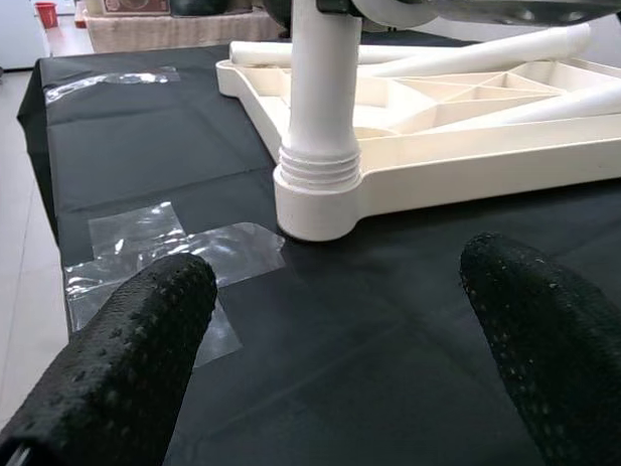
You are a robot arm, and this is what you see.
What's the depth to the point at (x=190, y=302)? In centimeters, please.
around 8.3 cm
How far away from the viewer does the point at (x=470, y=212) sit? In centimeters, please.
around 27.7 cm
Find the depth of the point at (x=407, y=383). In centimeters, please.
around 16.7 cm
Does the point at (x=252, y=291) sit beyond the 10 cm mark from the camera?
yes
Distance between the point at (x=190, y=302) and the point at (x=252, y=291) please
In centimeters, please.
around 12.9 cm
